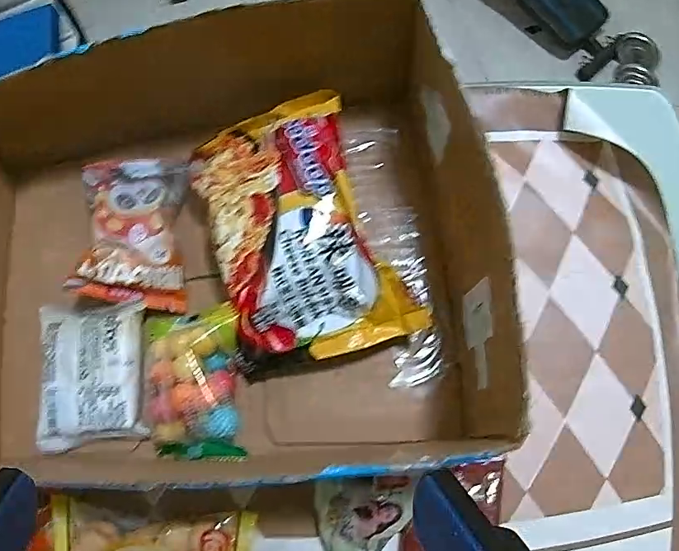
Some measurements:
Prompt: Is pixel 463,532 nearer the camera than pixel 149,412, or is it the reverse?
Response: Pixel 463,532.

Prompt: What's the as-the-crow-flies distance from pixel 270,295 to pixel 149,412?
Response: About 11.6 cm.

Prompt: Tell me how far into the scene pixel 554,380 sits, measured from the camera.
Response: About 35.2 cm.

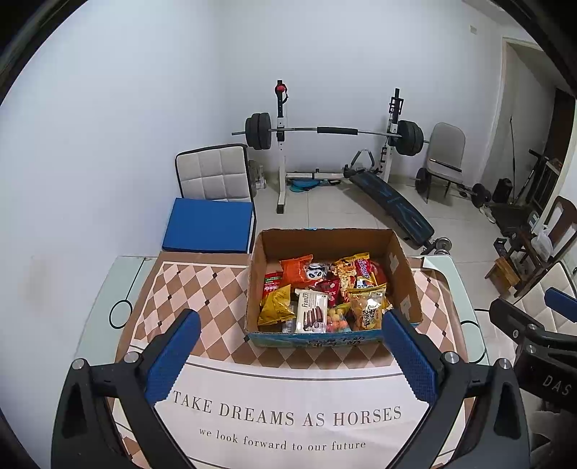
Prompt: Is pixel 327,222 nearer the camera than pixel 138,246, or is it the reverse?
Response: Pixel 138,246.

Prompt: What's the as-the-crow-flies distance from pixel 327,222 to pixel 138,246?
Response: About 143.8 cm.

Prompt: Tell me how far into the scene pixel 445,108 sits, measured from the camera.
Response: About 150.7 cm.

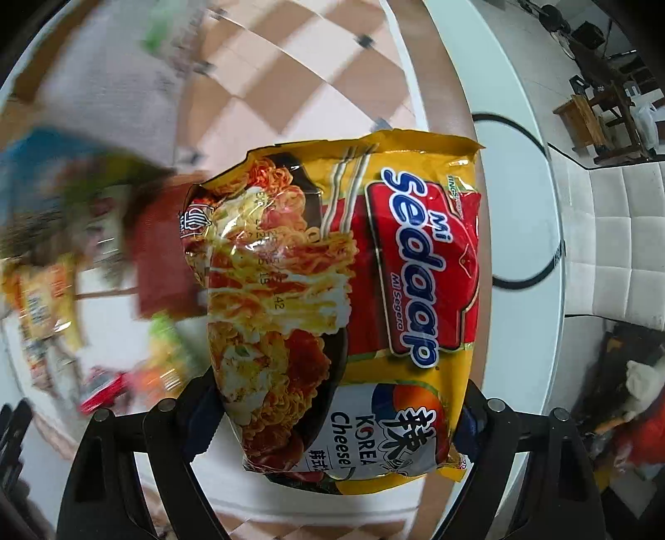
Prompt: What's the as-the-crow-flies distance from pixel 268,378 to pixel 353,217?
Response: About 5.4 cm.

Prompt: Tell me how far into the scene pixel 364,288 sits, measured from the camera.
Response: About 7.2 cm.

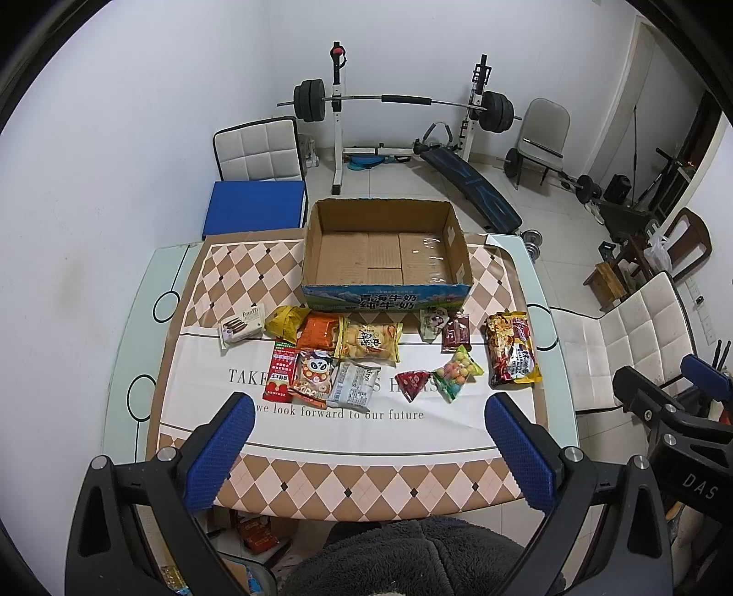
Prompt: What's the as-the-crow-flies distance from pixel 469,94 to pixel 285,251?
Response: About 201.1 cm.

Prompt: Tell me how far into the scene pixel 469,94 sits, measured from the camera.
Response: About 160.6 cm.

